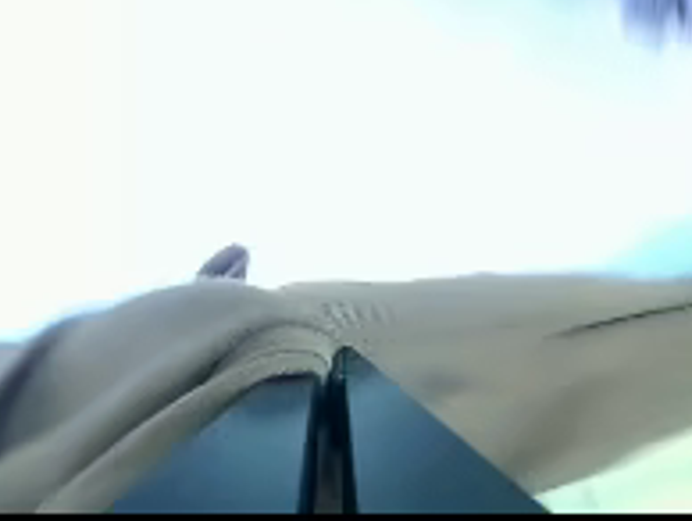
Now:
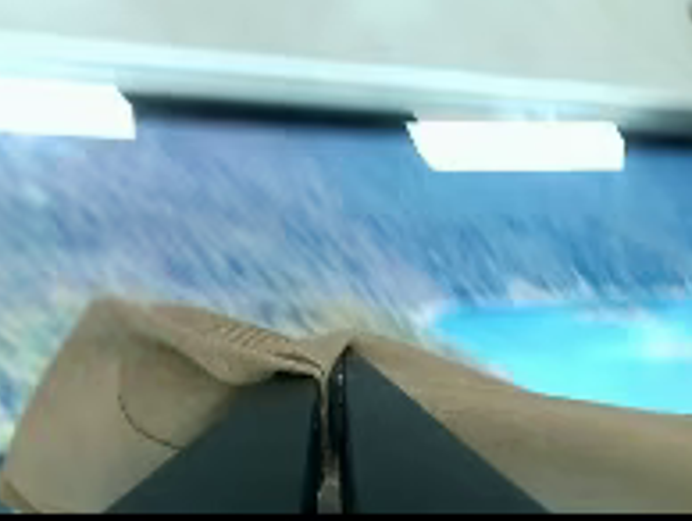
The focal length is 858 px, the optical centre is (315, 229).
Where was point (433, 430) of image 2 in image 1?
on the gripper
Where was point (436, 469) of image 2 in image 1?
on the gripper
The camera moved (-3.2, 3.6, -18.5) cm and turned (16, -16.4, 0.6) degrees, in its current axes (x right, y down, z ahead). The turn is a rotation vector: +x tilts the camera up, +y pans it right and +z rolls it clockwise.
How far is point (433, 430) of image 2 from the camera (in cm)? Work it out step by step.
Same point in image 1: it moves with the camera, so can't triangulate
Estimated depth ~ 12.0 cm
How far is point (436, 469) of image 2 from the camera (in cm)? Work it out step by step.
Same point in image 1: it moves with the camera, so can't triangulate
Estimated depth ~ 10.7 cm
